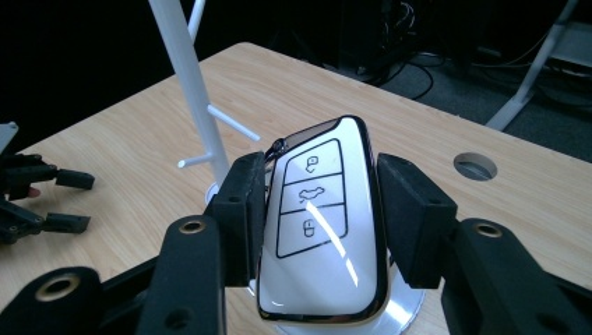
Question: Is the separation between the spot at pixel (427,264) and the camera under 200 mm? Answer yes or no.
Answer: yes

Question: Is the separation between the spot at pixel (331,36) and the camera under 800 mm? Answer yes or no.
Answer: no

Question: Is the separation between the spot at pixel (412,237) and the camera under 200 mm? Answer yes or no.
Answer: yes

